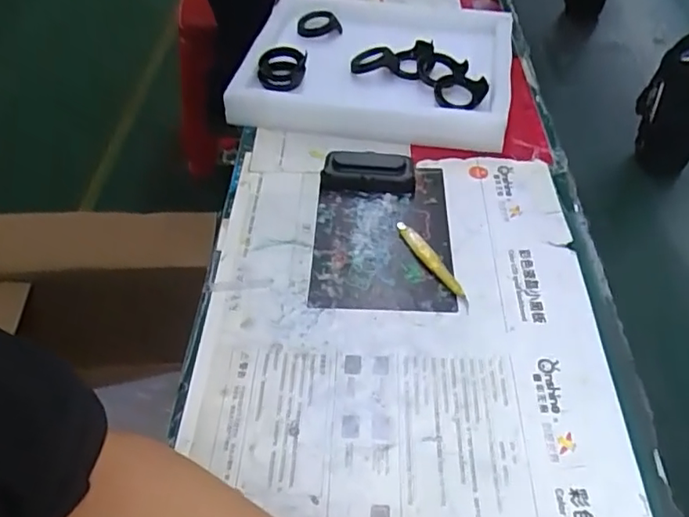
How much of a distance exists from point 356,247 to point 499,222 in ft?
0.54

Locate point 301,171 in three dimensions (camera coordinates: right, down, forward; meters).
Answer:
(-0.052, -0.104, 0.707)

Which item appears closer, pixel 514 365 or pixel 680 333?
pixel 514 365

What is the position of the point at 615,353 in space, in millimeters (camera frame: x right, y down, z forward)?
(245, 86, 528)

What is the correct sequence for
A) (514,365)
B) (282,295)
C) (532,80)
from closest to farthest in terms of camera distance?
(514,365)
(282,295)
(532,80)

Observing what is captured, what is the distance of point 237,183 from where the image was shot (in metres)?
0.70

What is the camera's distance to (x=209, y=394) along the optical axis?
1.669ft

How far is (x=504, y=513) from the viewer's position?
0.44m

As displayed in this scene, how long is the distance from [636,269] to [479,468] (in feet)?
1.16

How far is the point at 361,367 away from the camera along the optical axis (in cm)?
52.4

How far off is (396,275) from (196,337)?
0.20 metres

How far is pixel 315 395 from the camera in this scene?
1.671ft

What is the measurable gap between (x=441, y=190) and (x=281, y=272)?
0.22 meters

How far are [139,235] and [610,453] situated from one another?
108.1cm

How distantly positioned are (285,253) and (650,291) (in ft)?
1.39

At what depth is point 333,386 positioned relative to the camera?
513 millimetres

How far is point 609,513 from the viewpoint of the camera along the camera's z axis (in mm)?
437

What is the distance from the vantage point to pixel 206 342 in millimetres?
552

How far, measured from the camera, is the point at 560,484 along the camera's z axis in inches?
17.85

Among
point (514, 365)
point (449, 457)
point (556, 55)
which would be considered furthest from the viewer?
point (556, 55)

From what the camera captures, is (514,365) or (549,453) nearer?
(549,453)

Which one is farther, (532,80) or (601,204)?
(532,80)

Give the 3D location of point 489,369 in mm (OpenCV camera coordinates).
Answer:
(129, 99, 521)
